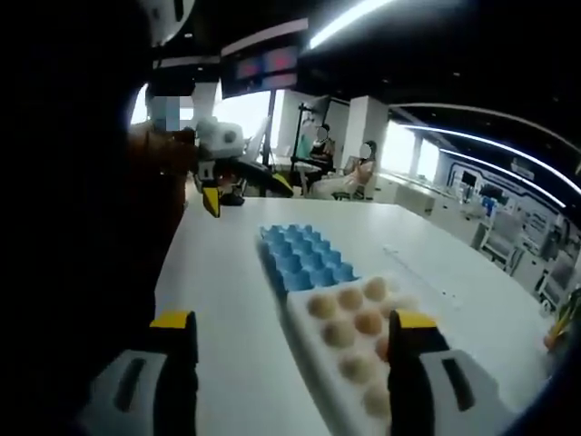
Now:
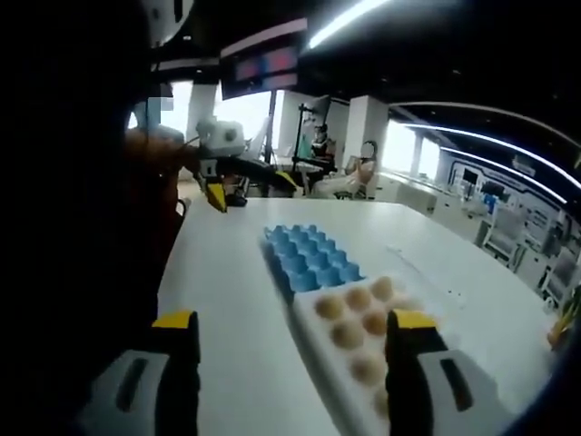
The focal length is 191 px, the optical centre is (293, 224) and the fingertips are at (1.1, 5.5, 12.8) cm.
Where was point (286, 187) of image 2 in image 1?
[282, 188]
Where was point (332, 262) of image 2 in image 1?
[326, 263]
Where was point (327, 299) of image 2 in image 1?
[319, 298]
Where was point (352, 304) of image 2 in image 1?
[344, 304]
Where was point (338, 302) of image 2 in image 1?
[330, 301]
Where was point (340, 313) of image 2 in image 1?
[332, 313]
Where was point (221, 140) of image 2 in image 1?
[220, 141]
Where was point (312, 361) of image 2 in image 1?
[304, 359]
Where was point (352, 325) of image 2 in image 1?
[343, 324]
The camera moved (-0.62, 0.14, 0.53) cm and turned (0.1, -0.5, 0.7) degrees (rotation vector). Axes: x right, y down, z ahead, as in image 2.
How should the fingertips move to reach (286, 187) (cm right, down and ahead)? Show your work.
In image 1: (282, 188)
Lens distortion: small
With the camera's turn undone = (282, 188) rotated by (-0.1, 0.5, -0.7) degrees = (283, 188)
Shift in x = 283 - 286 = -3 px, too small to triangulate
Depth by eye ~ 31.4 cm
Right of the camera = (x - centre x) * depth / focal length = (286 - 293) * 31.4 / 191 = -1.2 cm
Down from the camera = (y - centre y) * depth / focal length = (187 - 224) * 31.4 / 191 = -6.1 cm
From the fingertips = (right, down, depth) - fingertips = (-1.2, -6.1, 31.4) - (1.1, 5.5, 12.8) = (-2.3, -11.6, 18.6) cm
Between the fingers? no
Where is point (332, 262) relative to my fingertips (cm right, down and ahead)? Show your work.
In image 1: (326, 263)
Lens distortion: small
With the camera's turn undone = (326, 263) rotated by (-0.1, 0.5, -0.7) degrees = (328, 263)
Shift in x = 328 - 332 = -4 px, too small to triangulate
Depth by eye ~ 35.1 cm
Right of the camera ~ 7.5 cm
Down from the camera ~ 7.4 cm
From the fingertips = (right, down, depth) - fingertips = (7.5, 7.4, 35.1) - (1.1, 5.5, 12.8) = (6.4, 1.9, 22.3) cm
Between the fingers? no
